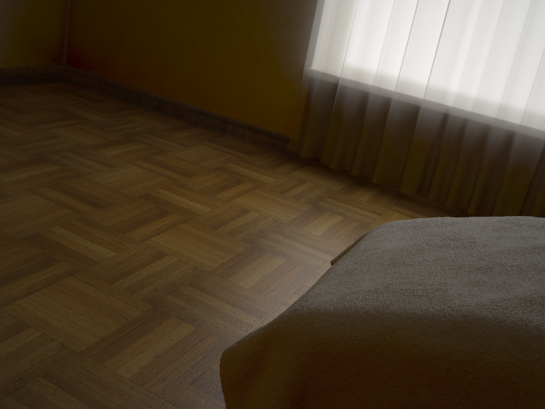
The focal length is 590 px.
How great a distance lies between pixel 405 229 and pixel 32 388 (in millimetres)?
876

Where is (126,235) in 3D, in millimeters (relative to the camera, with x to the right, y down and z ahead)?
(-480, 98, 1992)

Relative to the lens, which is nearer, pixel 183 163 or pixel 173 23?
pixel 183 163

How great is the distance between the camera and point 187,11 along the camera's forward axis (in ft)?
10.6

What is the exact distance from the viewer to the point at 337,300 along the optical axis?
1.04 meters

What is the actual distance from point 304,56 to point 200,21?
66 cm

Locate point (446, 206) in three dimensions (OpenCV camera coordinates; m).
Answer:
(0.83, 0.01, 2.81)

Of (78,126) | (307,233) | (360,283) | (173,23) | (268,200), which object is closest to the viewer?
(360,283)

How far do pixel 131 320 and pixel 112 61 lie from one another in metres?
2.38

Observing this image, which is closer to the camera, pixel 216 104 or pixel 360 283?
pixel 360 283

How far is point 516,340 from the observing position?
2.80 ft

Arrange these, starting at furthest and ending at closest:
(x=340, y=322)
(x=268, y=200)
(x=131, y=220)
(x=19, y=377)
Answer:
(x=268, y=200), (x=131, y=220), (x=19, y=377), (x=340, y=322)

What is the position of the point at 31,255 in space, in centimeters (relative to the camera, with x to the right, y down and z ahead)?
(-70, 15, 177)

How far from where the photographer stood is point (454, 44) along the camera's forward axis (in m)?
2.49

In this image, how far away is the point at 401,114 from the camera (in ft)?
8.87

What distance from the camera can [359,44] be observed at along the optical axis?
8.82ft

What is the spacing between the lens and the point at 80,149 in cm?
266

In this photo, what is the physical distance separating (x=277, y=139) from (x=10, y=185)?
4.57 ft

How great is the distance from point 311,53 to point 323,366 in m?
2.10

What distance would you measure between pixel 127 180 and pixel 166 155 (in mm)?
394

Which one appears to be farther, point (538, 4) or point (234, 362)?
point (538, 4)

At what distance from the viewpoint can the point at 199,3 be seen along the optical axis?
3167 mm

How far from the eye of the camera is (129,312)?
5.25 ft
